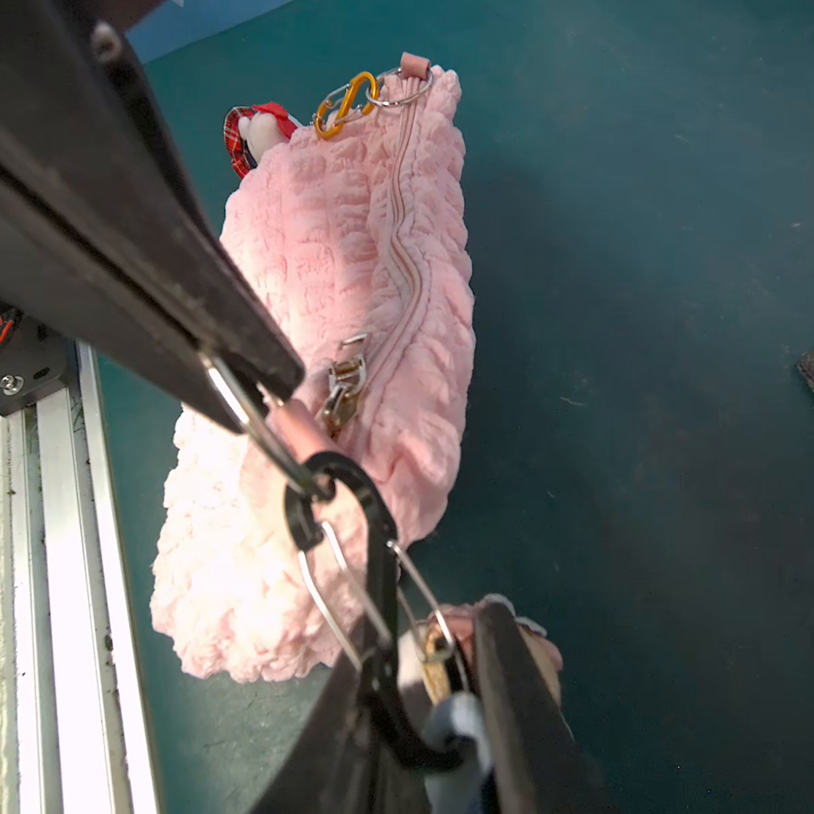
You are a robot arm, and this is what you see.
distance left right from fingers to the pink puffy bag at (344, 235)?
A: 4 centimeters left
B: 4 centimeters right
Answer:
A
Check whether the gold carabiner at (326, 131) sits less than 40 centimeters away from the jaw tips.
A: No
B: Yes
Answer:
B
Find the distance between the pink puffy bag at (344, 235) and the camera.
A: 38 centimeters
B: 11 centimeters
C: 70 centimeters
D: 20 centimeters
Answer:
D
